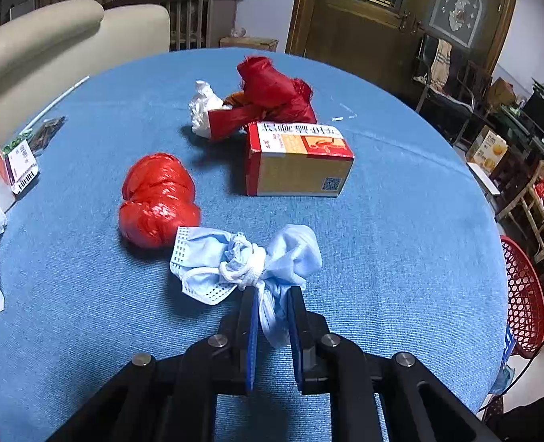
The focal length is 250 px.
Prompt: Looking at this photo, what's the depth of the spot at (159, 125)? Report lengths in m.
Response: 0.262 metres.

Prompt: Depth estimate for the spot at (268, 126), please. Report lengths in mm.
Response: 194 millimetres.

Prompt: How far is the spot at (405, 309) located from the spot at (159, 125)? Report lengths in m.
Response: 0.316 metres.

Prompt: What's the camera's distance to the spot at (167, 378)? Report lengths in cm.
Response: 6.0 centimetres.

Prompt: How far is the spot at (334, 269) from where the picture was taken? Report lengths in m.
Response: 0.171 metres.

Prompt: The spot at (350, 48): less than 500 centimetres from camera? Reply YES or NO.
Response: YES.

